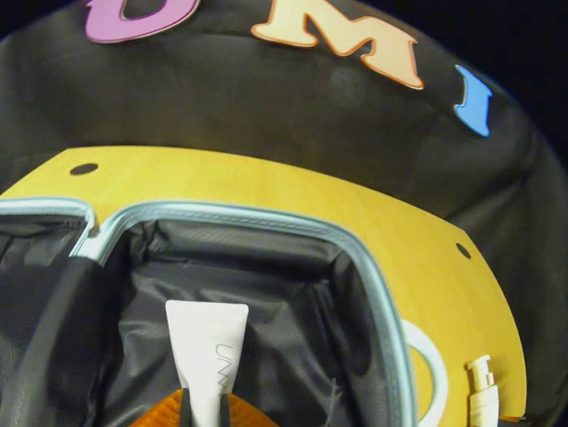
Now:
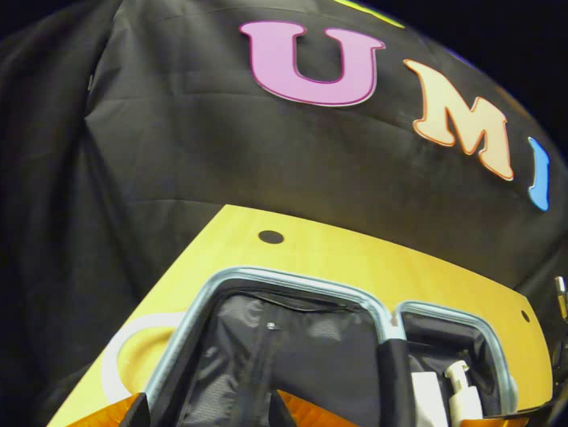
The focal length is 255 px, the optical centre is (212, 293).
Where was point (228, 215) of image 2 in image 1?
[59, 157]
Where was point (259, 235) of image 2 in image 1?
[73, 169]
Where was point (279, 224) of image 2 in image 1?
[104, 156]
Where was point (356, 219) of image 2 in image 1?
[198, 137]
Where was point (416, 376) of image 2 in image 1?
[175, 309]
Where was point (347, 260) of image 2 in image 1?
[162, 179]
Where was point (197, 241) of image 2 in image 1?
[13, 192]
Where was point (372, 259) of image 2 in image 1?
[204, 175]
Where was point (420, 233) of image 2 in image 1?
[291, 145]
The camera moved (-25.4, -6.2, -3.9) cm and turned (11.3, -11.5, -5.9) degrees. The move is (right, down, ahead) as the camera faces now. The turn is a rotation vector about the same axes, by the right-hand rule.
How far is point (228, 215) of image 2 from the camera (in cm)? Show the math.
In image 1: (59, 157)
Lens distortion: too large to triangulate
Estimated depth ~ 58.6 cm
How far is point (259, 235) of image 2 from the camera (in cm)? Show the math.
In image 1: (73, 169)
Lens distortion: too large to triangulate
Estimated depth ~ 51.6 cm
